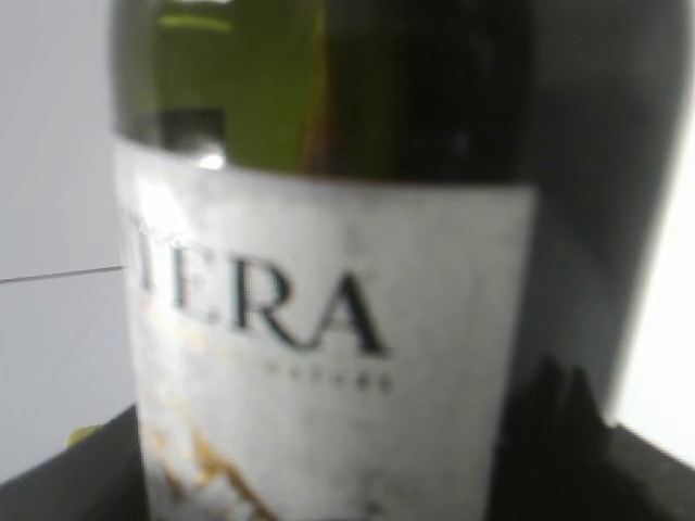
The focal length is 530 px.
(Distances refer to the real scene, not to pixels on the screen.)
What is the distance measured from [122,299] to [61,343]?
0.057 meters

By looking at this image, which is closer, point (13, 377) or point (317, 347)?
point (317, 347)

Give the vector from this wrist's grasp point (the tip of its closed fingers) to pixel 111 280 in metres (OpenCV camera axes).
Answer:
(-0.185, -0.005, 0.288)

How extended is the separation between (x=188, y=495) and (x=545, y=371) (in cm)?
4.6

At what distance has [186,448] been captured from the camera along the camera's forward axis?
0.063 metres

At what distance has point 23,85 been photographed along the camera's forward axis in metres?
0.365

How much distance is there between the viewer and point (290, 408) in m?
0.057

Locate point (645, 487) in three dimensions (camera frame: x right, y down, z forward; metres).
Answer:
(0.037, 0.031, 0.068)

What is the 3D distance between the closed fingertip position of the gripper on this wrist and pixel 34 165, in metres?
0.354

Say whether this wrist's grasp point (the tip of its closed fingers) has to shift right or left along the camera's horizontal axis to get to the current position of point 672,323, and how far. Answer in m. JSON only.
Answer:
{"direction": "right", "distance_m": 0.122}

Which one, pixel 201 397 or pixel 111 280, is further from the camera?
pixel 111 280

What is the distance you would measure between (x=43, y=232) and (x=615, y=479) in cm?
41.2

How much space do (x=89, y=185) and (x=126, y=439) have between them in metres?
0.353

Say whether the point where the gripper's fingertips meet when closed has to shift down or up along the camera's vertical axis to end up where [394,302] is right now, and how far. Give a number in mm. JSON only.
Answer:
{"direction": "up", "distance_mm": 27}

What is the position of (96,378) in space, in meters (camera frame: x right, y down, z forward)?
(-0.201, 0.105, 0.424)

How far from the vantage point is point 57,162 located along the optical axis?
0.381 meters

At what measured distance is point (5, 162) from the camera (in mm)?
374

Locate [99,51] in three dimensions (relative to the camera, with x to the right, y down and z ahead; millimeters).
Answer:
(-173, -133, 370)

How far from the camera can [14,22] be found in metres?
0.355

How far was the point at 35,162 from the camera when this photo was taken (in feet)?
1.240

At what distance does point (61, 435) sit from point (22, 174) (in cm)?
20.9

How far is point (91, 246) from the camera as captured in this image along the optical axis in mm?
399

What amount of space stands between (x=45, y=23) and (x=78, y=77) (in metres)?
0.039

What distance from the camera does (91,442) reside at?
80mm

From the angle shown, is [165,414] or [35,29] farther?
[35,29]
